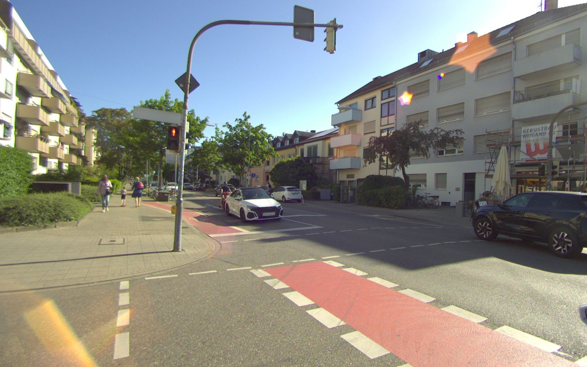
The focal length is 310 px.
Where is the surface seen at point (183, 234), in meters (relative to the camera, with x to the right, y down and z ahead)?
(-3.34, 1.49, 9.37)

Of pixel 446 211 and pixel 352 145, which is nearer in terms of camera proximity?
pixel 446 211

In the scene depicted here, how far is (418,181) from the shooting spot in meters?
29.0

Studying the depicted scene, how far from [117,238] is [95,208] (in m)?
7.81

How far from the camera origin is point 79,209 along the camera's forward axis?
1109 cm

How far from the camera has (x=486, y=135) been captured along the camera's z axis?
23.6 m

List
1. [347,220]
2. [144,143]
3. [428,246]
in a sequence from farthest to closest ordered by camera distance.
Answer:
[144,143]
[347,220]
[428,246]

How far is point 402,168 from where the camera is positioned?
3042 cm

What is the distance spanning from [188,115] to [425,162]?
2261 centimetres

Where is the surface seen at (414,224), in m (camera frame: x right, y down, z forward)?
(5.05, 1.65, 12.69)

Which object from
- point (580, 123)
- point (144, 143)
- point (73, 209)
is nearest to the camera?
point (73, 209)

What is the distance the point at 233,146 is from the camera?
139ft

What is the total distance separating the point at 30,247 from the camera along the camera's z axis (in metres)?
6.71

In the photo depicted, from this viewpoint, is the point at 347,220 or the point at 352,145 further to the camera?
the point at 352,145

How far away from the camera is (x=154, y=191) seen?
23.8 meters

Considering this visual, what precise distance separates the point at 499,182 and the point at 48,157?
159 ft

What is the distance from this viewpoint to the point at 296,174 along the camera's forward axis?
124ft

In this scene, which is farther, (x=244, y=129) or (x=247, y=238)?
(x=244, y=129)

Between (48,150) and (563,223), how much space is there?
44029 mm

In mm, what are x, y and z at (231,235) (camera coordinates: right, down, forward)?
(-1947, 1564, 9607)

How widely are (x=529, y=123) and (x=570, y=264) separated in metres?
16.1

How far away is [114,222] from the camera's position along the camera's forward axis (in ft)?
35.3

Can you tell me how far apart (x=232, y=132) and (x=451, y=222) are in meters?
32.3
